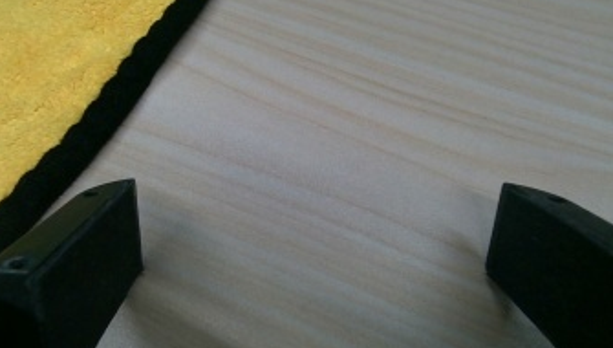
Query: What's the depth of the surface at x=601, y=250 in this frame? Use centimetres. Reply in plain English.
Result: I'd say 6.6cm.
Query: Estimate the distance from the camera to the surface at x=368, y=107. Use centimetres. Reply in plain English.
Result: Roughly 12.5cm.
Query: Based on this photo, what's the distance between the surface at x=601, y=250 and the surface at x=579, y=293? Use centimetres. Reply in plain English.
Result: Just about 0.9cm.
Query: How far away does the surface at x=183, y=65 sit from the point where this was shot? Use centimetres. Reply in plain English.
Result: Looks like 12.8cm.
